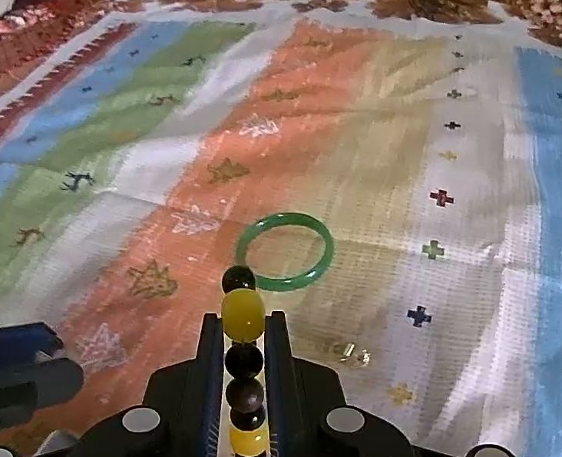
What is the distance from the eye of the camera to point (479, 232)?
342 mm

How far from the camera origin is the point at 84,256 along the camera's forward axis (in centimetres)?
36.6

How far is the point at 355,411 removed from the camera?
0.270ft

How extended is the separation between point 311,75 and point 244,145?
0.488ft

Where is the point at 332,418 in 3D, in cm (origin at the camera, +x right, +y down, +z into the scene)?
(1.0, 3.4, 8.0)

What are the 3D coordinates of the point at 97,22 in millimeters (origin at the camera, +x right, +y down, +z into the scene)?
(-345, -392, 788)

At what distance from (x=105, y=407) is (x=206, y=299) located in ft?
0.346

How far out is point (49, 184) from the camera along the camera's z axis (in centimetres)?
44.3

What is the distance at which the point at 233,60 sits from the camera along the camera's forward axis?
58.7 centimetres

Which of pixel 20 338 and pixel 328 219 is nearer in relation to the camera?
pixel 20 338

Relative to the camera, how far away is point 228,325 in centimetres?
12.0

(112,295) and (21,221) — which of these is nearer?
(112,295)

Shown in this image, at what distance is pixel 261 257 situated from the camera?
13.95 inches

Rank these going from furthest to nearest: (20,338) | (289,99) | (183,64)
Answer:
(183,64) → (289,99) → (20,338)

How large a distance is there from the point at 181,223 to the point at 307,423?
322 millimetres

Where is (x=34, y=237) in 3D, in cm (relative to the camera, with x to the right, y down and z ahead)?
(-22.3, 0.9, 38.6)

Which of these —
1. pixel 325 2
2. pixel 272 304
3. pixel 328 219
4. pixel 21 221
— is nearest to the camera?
pixel 272 304

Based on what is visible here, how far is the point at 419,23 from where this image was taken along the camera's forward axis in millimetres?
632

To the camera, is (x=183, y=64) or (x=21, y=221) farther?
(x=183, y=64)

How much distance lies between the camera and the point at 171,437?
7.7cm

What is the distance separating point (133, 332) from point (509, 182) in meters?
0.327

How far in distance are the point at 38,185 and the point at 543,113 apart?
1.807 feet

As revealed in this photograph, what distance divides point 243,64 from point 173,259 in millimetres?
320
